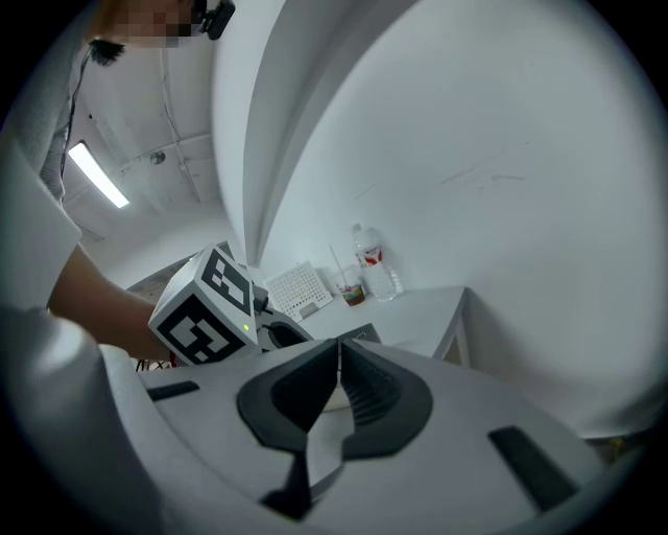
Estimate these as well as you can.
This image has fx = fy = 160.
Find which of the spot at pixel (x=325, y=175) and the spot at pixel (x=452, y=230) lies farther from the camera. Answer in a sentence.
Comparing the spot at pixel (x=452, y=230) and the spot at pixel (x=325, y=175), the more distant object is the spot at pixel (x=325, y=175).

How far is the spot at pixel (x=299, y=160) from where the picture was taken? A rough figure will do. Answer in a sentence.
The distance between the lens and the spot at pixel (x=299, y=160) is 545 mm.

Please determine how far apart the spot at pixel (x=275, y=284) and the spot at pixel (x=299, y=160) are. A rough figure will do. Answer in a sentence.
distance from the spot at pixel (x=275, y=284) to the spot at pixel (x=299, y=160) is roughly 517 mm

